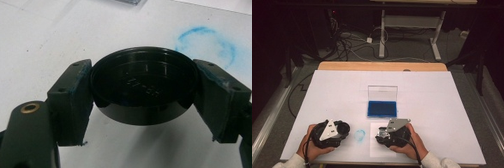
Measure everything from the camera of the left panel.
Prompt: Before I do anything, I need to know how wide the round black cap @ (143, 83) is. Use millimeters. Leave out the unit.
Response: 48

Prompt: What's the camera's distance to the round black cap @ (143, 83) (millimeters)? Leave out the unit.
Response: 95

